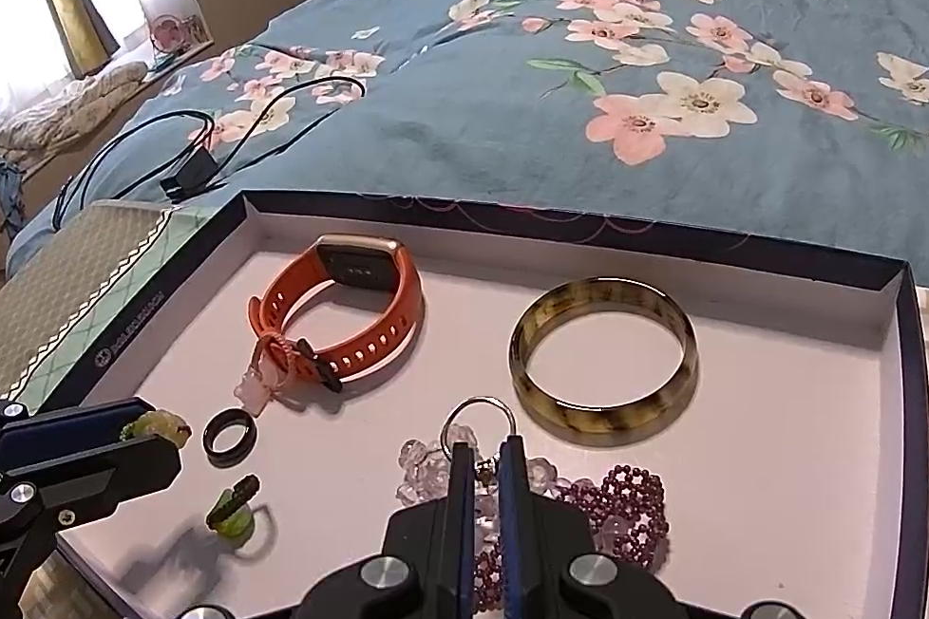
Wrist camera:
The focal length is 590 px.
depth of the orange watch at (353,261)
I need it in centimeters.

23.3 cm

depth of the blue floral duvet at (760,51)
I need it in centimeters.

54.0 cm

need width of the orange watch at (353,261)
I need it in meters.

0.082 m

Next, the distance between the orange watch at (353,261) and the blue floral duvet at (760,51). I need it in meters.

0.542 m

